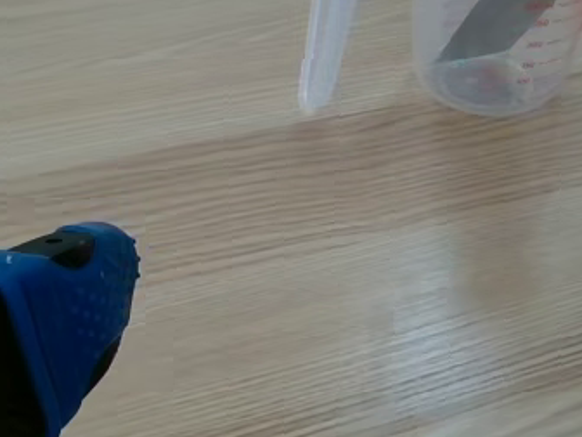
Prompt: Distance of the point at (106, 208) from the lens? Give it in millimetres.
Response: approx. 300 mm

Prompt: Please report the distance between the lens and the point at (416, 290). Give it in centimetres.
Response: approx. 26.2 cm

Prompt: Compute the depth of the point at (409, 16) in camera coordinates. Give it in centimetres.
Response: approx. 40.0 cm

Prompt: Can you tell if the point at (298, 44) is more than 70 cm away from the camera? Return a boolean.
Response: false

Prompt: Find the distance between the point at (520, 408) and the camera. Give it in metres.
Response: approx. 0.224 m

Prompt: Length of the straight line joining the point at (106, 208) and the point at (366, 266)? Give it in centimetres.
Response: approx. 11.5 cm

